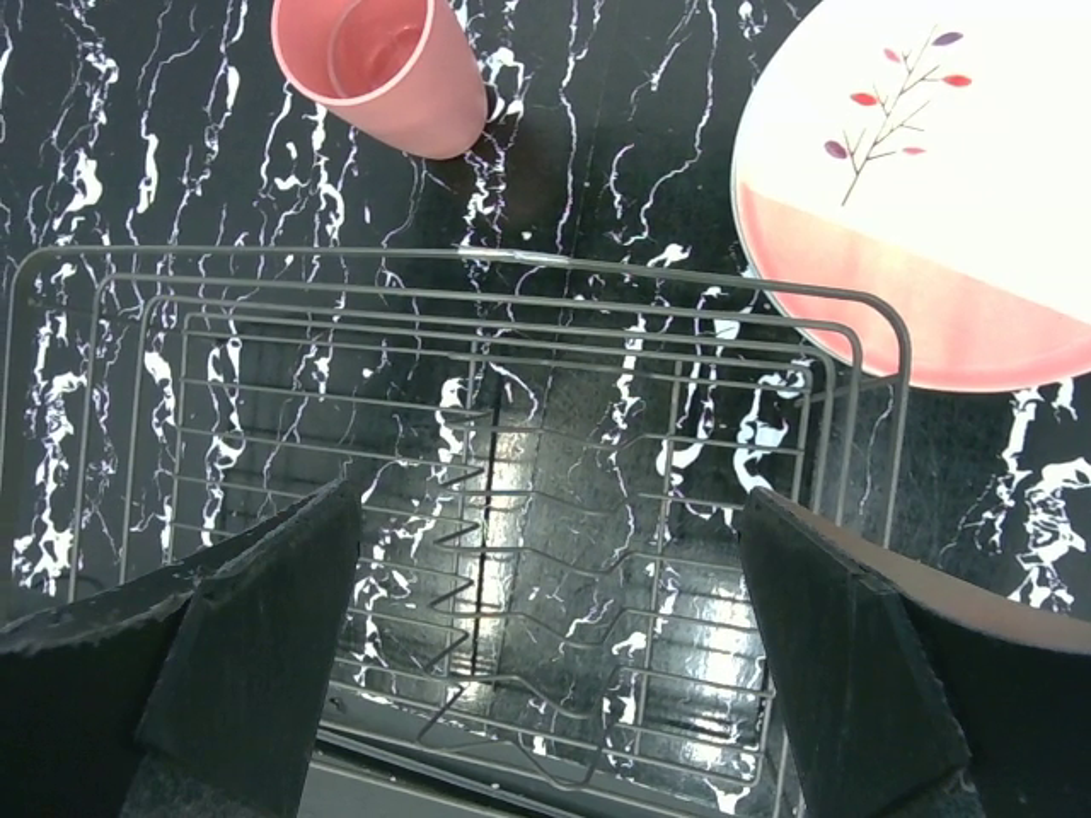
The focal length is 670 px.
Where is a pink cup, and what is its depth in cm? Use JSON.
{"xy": [403, 84], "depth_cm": 27.7}
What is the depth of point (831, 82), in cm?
31.8
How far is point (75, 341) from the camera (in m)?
0.459
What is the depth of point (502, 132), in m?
0.379
